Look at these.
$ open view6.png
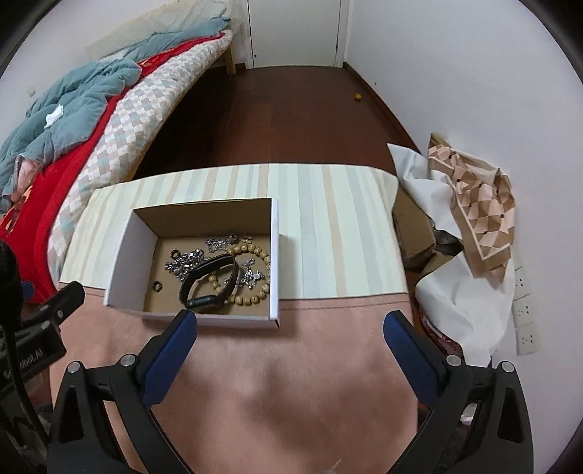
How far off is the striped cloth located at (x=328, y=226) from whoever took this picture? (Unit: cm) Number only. 29.0
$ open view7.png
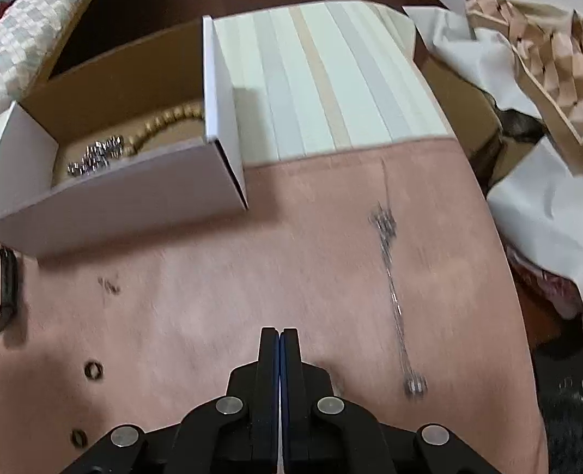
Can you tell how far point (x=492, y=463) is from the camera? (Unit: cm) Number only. 13.5
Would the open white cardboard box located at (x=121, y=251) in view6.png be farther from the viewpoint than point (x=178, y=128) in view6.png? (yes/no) No.
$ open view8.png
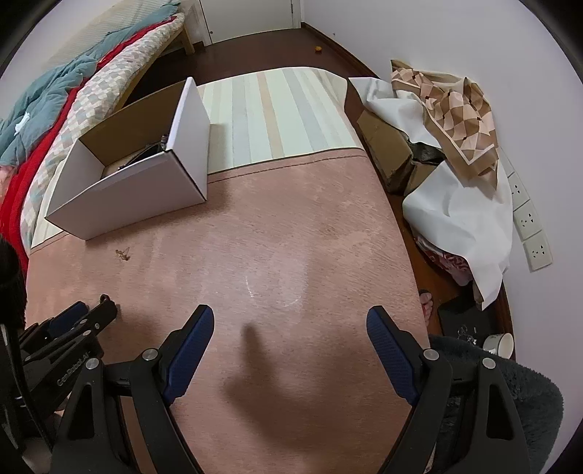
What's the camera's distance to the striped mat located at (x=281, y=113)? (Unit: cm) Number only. 22.8
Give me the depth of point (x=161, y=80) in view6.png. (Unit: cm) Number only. 55.6
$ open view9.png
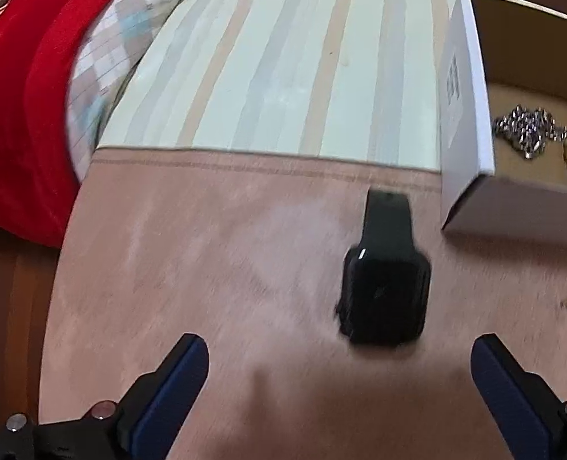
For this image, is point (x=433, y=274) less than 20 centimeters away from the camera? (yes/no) Yes.
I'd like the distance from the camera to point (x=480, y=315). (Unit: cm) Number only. 15.4
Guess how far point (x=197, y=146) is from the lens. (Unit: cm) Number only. 21.6
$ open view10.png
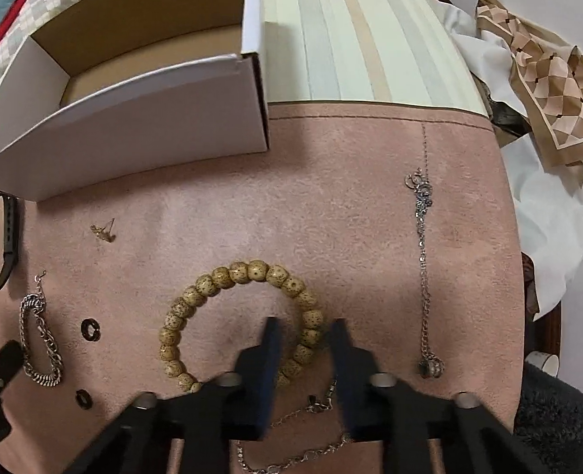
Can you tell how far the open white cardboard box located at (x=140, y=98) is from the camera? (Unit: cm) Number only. 8.0
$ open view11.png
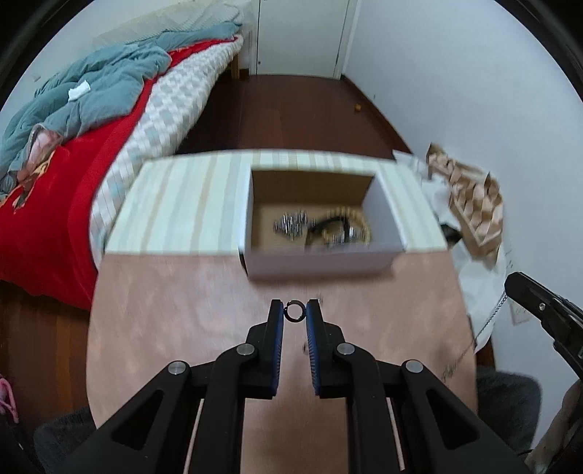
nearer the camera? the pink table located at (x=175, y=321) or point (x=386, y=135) pink table located at (x=175, y=321)
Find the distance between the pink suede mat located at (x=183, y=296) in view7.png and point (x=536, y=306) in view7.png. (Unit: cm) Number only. 70.4
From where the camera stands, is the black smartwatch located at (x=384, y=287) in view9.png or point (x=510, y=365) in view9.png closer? point (x=510, y=365) in view9.png
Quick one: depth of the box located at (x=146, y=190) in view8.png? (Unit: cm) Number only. 15.2
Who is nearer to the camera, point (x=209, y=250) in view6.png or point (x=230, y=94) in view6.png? point (x=209, y=250) in view6.png
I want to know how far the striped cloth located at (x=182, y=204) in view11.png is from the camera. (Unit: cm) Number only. 31.4
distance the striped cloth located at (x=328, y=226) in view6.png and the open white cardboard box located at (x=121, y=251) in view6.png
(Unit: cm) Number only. 25.7
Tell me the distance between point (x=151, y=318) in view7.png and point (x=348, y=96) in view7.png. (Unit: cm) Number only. 20.9
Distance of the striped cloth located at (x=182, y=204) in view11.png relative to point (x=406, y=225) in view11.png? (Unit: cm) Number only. 36.3
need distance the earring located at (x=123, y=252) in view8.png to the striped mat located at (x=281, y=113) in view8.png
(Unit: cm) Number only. 22.9
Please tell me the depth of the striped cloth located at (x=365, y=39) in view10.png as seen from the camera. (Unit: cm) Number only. 15.8
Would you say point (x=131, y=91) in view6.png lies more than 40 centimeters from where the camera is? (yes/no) Yes.
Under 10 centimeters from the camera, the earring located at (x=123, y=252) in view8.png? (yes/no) No.
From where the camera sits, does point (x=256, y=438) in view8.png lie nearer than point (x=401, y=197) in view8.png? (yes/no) Yes.
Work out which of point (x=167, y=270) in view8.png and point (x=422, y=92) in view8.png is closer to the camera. point (x=167, y=270) in view8.png
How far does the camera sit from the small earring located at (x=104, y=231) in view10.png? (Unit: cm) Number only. 13.6
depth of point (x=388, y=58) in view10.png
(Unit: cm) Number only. 15.4
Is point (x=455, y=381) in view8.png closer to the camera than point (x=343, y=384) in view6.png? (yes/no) Yes.
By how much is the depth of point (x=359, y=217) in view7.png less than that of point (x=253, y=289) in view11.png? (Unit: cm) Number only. 6.4
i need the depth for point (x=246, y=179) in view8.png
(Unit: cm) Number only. 19.6
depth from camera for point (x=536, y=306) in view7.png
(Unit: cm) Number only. 56.4
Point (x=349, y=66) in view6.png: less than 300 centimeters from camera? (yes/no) Yes.
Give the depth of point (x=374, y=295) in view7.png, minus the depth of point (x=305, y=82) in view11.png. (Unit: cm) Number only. -149.6
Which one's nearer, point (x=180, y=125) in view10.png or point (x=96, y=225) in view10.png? point (x=180, y=125) in view10.png
